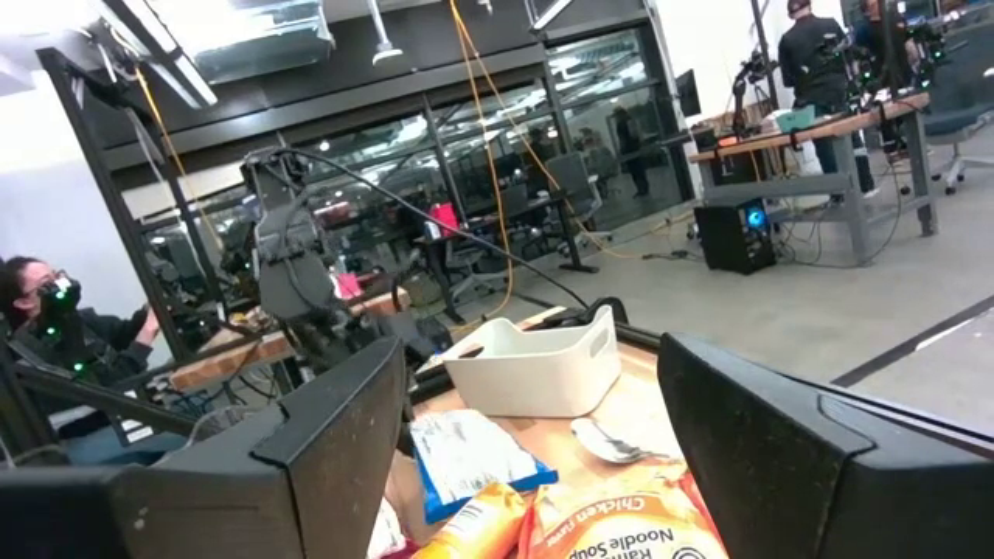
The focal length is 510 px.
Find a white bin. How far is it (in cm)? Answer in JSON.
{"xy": [528, 361], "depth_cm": 54.8}
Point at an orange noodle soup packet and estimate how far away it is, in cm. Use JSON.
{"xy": [575, 527], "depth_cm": 33.4}
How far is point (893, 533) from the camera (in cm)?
5.5
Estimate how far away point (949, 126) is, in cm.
343.4
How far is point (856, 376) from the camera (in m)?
1.910
